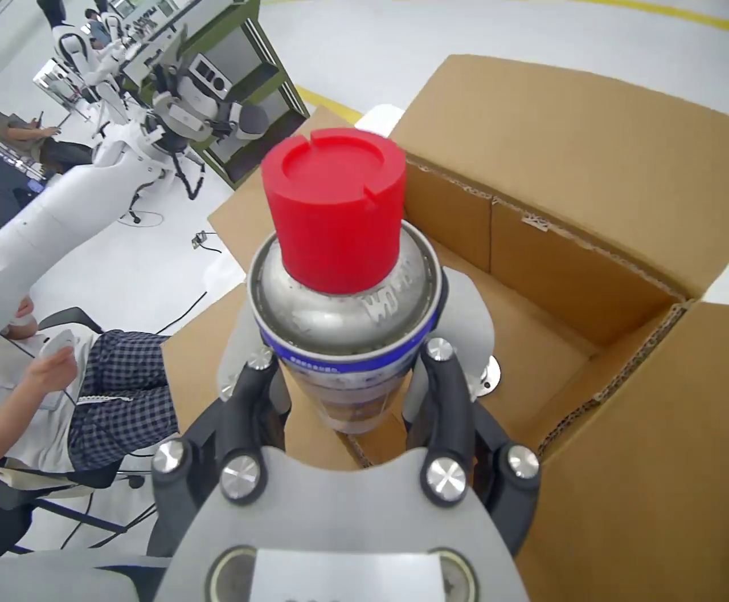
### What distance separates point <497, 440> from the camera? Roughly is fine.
8 cm

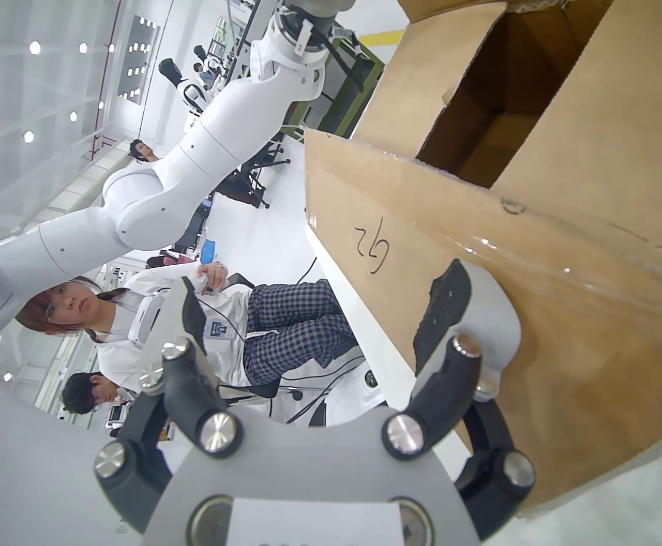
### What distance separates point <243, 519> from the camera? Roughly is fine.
5 cm

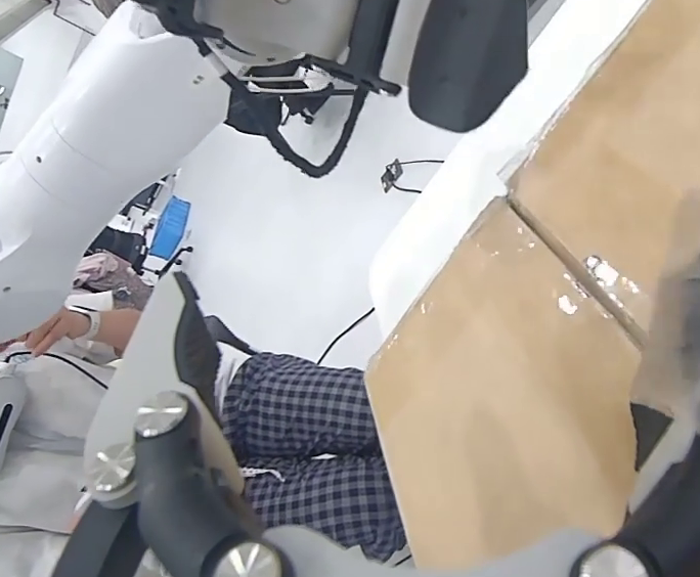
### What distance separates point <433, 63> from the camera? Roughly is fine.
18 cm

